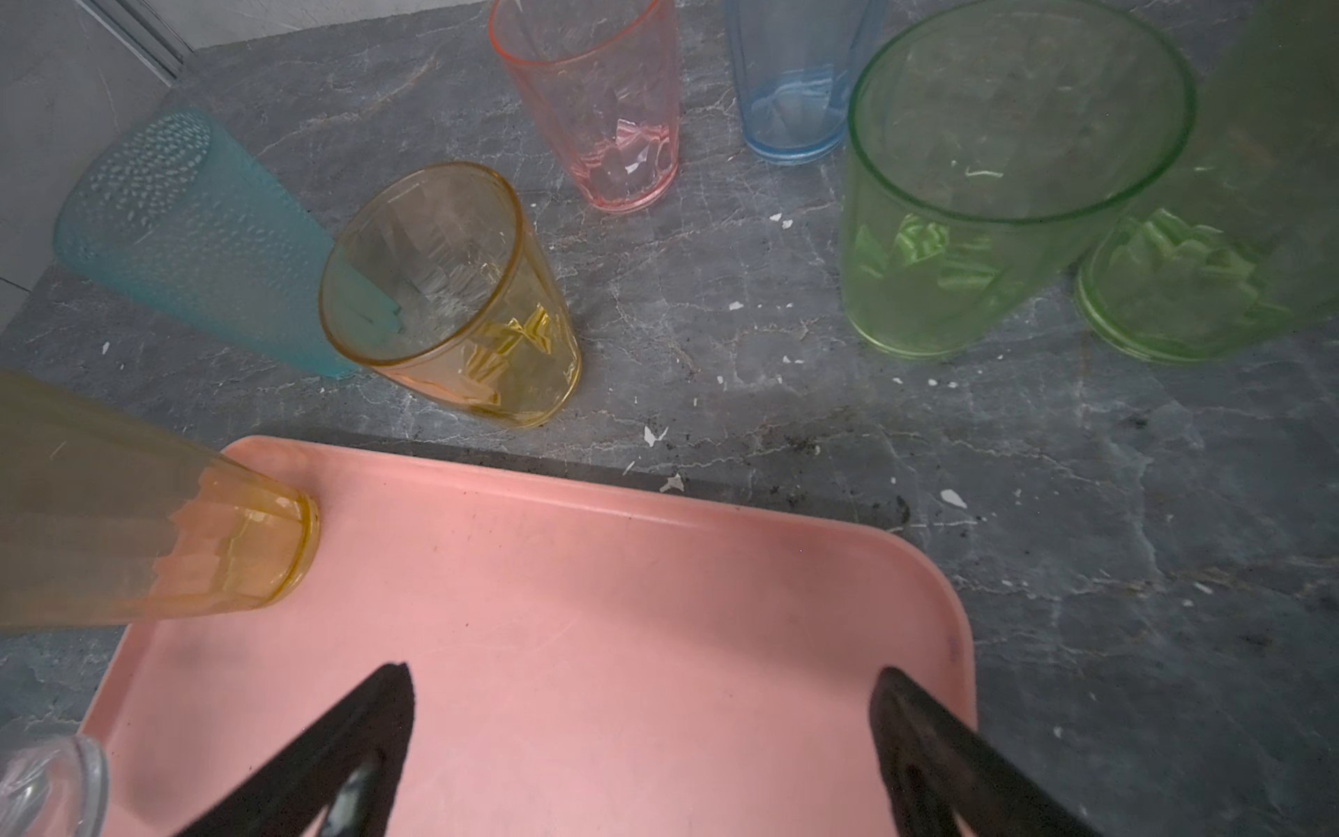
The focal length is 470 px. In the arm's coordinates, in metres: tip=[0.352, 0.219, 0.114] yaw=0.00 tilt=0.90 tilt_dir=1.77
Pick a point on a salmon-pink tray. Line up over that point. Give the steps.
Salmon-pink tray: pixel (644, 646)
Where the gripper would land: (696, 661)
Error right in the picture ~ -0.021 m
Error up in the picture ~ 0.005 m
Picture right, in the arm's axes = (cos(yaw), sin(yaw)) = (cos(0.00), sin(0.00)) = (1.000, 0.000)
Picture up, in the arm's axes = (-sin(yaw), cos(yaw)) = (0.000, 1.000)
Move = error right * picture right + error up * picture up = -0.021 * (1.000, 0.000) + 0.005 * (0.000, 1.000) = (-0.021, 0.005) m
Goal = tip + move = (0.352, 0.219) + (-0.021, 0.005) = (0.331, 0.224) m
Distance to move = sqrt((-0.021)**2 + 0.005**2) = 0.022 m
Lined up before moving (within 0.02 m)? 0.022 >= 0.02, so no
